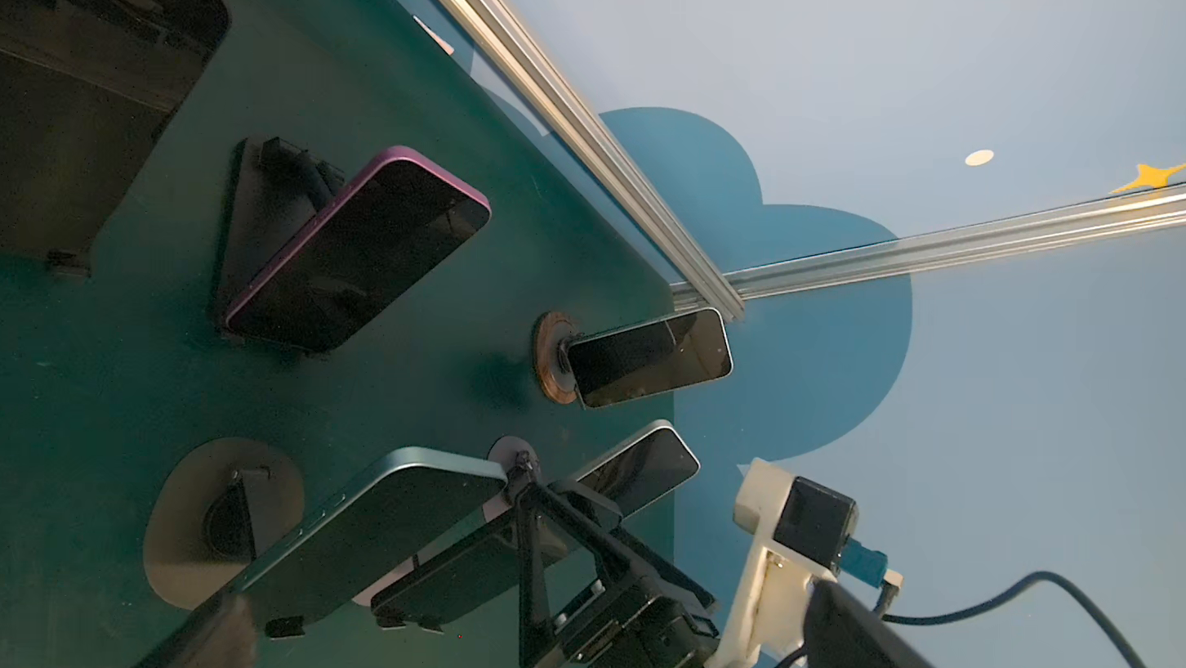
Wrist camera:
Question: Pulled directly away from the camera, would the black phone at (652, 357) lead the way ahead of the purple phone at (402, 214)? Format: JSON
Answer: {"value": "yes"}

Question: If the camera were centred on the black phone at (652, 357) and should pan to centre the purple phone at (402, 214), which pan direction would be an error, right or left? Format: JSON
Answer: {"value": "right"}

Question: Would shoving the purple phone at (402, 214) rightward bring it closer to the middle of the picture? Format: JSON
Answer: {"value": "yes"}

